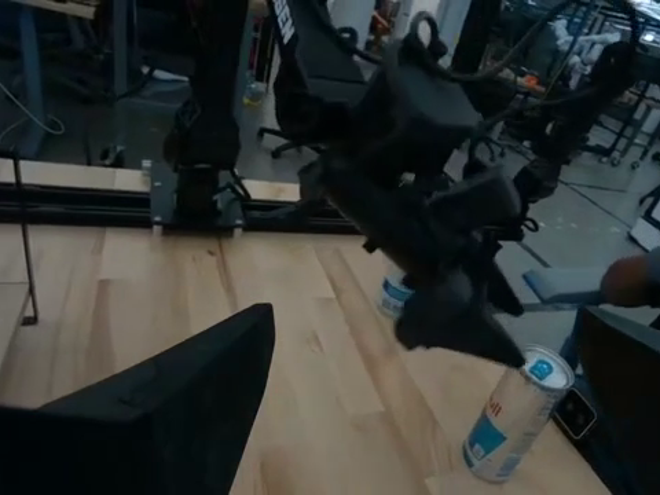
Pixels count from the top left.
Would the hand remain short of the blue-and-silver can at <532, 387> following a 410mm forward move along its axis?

No.

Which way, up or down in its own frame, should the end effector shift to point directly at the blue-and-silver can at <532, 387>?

Down.

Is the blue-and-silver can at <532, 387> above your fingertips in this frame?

No.

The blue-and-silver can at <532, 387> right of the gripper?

Yes.

